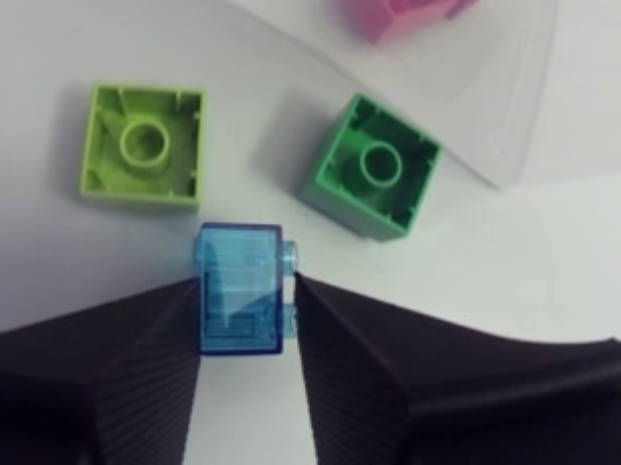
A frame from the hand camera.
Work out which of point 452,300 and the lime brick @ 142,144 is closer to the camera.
That's the lime brick @ 142,144.
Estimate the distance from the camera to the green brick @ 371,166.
Roughly 0.137 m.
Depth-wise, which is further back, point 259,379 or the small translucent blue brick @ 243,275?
Point 259,379, I'd say.
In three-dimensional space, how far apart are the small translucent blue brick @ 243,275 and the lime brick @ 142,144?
0.047 m
